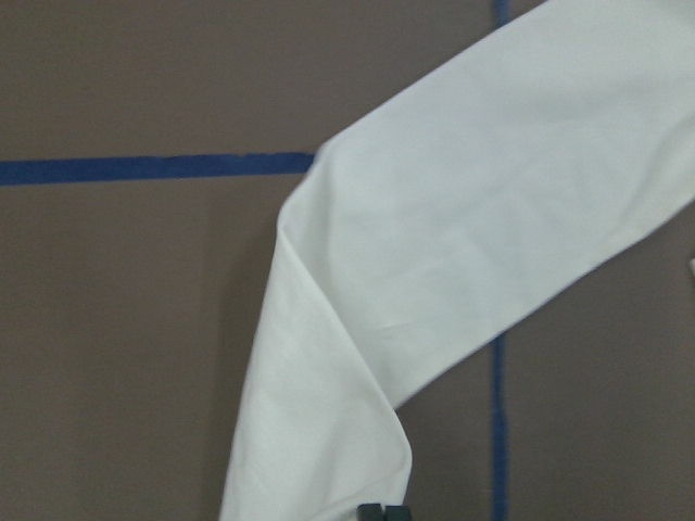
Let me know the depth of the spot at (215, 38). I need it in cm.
20.9 cm
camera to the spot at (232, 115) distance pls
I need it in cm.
21.2 cm
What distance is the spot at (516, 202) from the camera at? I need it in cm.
23.9 cm
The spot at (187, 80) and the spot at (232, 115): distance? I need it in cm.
2.2 cm
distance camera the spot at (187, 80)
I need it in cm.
20.8 cm
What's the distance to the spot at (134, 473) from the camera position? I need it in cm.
21.0 cm
